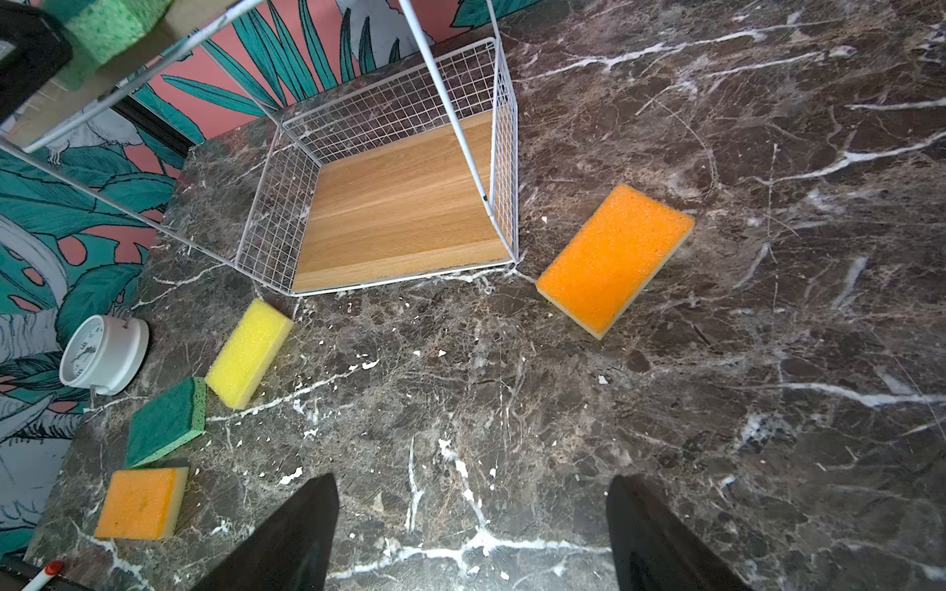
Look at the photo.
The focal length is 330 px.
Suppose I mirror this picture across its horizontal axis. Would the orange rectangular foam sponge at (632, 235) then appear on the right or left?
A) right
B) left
A
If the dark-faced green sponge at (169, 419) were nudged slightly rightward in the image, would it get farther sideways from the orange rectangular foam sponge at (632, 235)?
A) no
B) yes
A
